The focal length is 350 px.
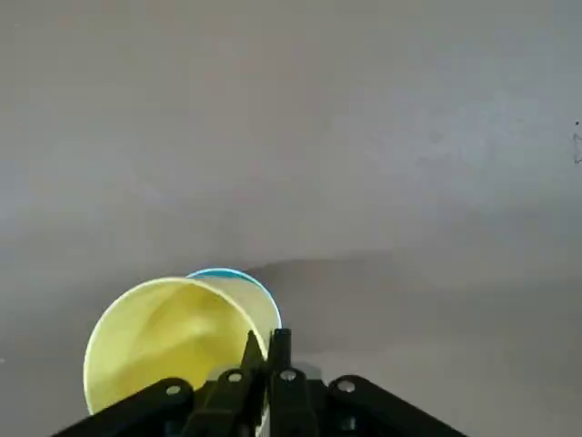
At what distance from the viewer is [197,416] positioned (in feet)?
0.274

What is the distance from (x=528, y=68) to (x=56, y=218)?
400 millimetres

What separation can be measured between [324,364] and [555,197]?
22.2cm

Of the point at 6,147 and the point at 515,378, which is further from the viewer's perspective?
the point at 6,147

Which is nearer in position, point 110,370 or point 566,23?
point 110,370

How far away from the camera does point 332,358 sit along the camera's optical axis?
283 mm

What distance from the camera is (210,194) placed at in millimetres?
289

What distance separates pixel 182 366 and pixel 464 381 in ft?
0.714

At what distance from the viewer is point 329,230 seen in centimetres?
28.2

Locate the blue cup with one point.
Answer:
(224,273)

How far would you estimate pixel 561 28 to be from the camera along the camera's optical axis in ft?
0.868

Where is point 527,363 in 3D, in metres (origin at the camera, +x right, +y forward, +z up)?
(0.183, 0.271, -0.111)

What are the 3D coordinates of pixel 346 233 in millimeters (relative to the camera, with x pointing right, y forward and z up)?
(44, 281, -11)

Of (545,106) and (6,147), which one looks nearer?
(545,106)

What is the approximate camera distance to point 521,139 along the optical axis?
26.8 centimetres

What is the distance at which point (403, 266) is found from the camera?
0.911 feet

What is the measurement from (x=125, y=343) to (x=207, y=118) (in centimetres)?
18.6

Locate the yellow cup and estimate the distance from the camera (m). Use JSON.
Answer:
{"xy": [150, 347], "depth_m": 0.182}

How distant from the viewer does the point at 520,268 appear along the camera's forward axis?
10.64 inches
